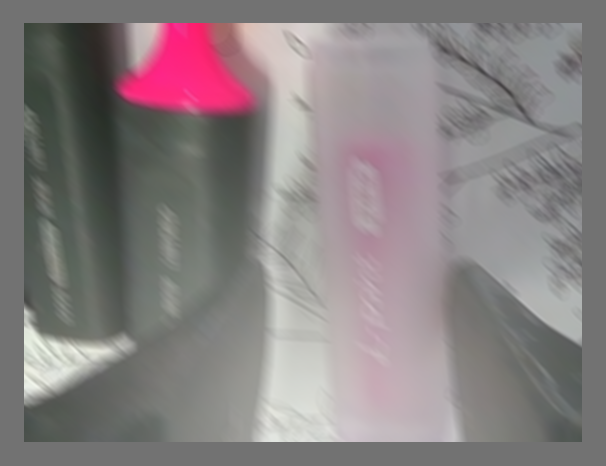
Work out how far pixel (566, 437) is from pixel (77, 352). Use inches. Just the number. 5.7
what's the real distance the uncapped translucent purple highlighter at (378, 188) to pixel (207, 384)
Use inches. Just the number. 2.2
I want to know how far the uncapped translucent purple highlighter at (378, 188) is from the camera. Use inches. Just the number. 5.4
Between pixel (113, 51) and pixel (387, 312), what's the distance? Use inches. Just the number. 2.9
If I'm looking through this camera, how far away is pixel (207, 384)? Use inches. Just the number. 3.8
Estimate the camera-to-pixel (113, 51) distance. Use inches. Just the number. 6.2
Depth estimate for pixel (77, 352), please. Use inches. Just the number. 7.6
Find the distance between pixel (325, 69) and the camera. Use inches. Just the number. 5.4
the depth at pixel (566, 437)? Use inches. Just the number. 2.7
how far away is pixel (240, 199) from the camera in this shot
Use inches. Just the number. 6.0
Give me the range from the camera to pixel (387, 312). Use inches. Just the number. 5.8
